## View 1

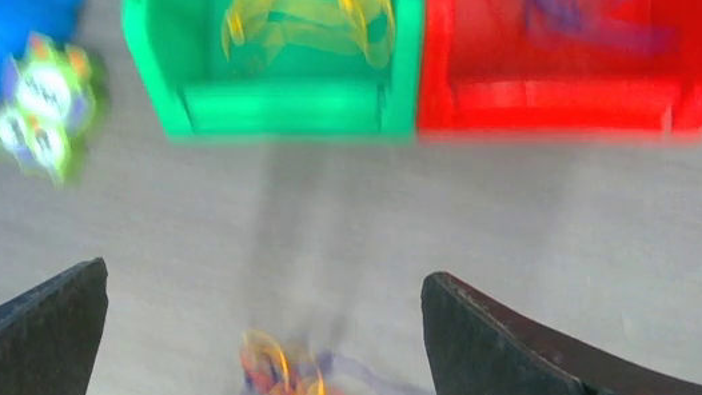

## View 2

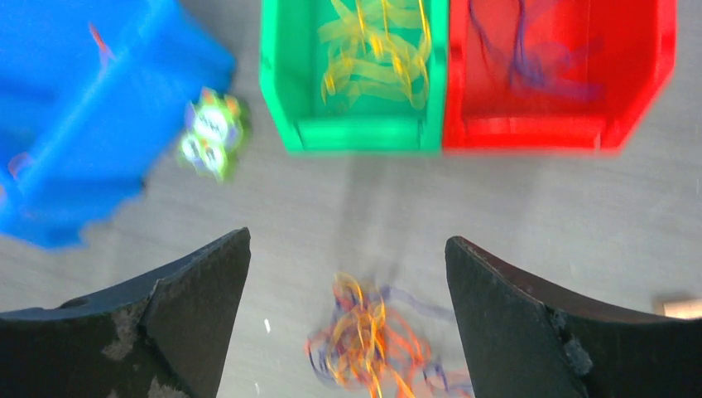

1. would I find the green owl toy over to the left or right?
left
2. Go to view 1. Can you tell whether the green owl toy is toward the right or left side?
left
